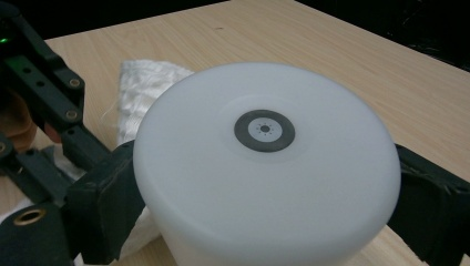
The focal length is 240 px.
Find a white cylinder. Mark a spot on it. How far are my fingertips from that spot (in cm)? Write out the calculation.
Where the fingertips would meet: pixel (253, 146), depth ~ 11.2 cm
White cylinder: pixel (266, 163), depth ~ 6.5 cm
Ahead = object depth - fingertip depth = 6.5 - 11.2 = -4.7 cm
Right of the fingertips ~ 0.0 cm
Down from the fingertips ~ 0.2 cm
Straight-line distance = sqrt(ahead**2 + right**2 + down**2) = sqrt((-4.7)**2 + 0.0**2 + 0.2**2) = 4.7 cm
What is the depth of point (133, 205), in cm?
7.3
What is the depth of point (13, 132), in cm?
15.9
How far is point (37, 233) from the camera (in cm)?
4.6
